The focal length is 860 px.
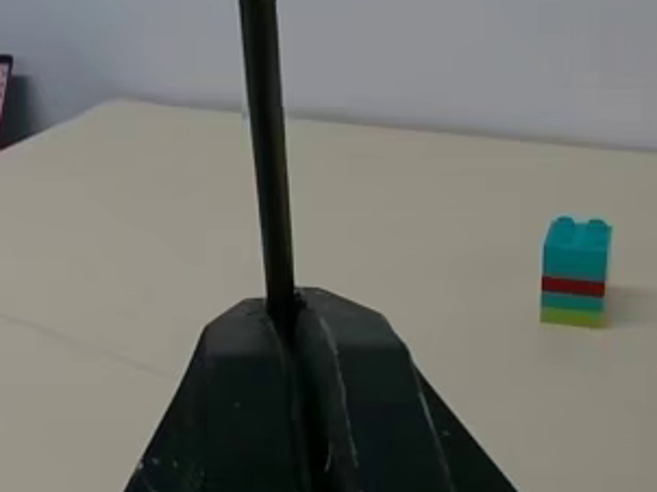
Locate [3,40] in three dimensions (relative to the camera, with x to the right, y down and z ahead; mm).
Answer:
(-359, -228, 907)

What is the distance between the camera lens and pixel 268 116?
0.292ft

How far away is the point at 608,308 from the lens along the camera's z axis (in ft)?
1.534

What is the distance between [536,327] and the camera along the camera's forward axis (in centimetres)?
45.7

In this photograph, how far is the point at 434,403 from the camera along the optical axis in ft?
0.245

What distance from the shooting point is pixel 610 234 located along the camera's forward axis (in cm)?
44.6

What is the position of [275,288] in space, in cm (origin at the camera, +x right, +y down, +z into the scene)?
(-0.6, 0.5, 9.3)

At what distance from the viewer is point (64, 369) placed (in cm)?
44.9

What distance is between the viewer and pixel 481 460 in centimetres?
7.1

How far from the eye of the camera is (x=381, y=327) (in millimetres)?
83

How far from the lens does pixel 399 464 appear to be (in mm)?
67

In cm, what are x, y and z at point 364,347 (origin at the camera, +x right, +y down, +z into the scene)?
(0.3, 0.9, 7.9)
